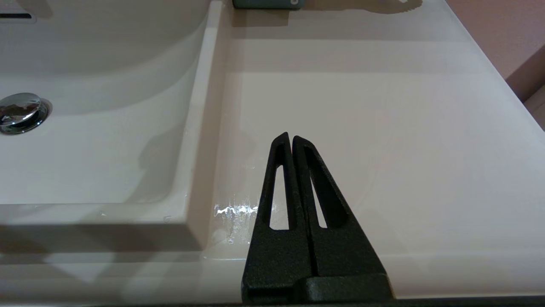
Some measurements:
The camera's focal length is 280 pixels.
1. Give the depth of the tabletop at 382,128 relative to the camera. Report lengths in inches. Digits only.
12.0
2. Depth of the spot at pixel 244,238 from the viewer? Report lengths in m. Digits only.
0.237
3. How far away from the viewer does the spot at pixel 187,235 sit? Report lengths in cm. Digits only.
21.1
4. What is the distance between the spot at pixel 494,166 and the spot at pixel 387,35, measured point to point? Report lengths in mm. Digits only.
236
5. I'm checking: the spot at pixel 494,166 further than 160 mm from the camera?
yes
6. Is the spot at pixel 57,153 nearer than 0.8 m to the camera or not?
yes
